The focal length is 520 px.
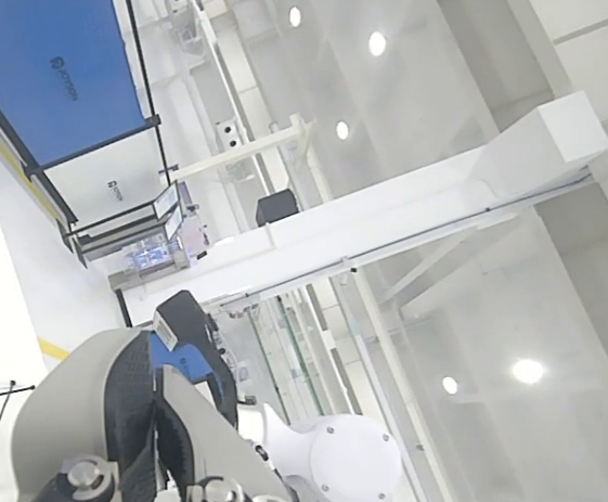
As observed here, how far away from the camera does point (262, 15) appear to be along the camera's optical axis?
6.241m

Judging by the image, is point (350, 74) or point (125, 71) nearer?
point (125, 71)

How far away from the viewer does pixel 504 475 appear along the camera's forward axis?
171.57 inches

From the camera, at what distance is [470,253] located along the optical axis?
4490 millimetres

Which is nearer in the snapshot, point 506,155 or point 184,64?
point 506,155

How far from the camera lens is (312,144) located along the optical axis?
19.202 feet

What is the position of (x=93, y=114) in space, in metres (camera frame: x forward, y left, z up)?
(2.903, 1.224, 0.822)

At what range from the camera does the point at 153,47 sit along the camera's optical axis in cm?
568.3

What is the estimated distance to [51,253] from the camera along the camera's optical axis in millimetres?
2964

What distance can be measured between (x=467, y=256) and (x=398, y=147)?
1.086m

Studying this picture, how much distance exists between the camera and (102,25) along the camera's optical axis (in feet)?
7.974

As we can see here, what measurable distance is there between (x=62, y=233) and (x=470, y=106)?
3.025 m

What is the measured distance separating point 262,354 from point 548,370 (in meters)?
2.537

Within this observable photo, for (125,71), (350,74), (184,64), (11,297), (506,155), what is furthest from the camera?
(184,64)

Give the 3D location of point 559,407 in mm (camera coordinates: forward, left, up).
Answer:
(3891, -1720, -1114)

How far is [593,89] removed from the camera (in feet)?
11.376

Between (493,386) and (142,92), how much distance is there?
3.465 meters

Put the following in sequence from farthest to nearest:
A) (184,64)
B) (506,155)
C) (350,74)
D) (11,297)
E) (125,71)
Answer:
1. (184,64)
2. (350,74)
3. (506,155)
4. (125,71)
5. (11,297)

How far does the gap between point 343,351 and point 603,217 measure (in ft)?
8.495

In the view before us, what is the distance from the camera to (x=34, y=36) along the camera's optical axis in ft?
7.435

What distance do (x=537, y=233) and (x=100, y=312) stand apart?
320.1 cm

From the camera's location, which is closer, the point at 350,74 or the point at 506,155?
the point at 506,155

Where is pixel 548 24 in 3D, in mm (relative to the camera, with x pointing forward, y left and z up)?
(3571, -1268, 1198)
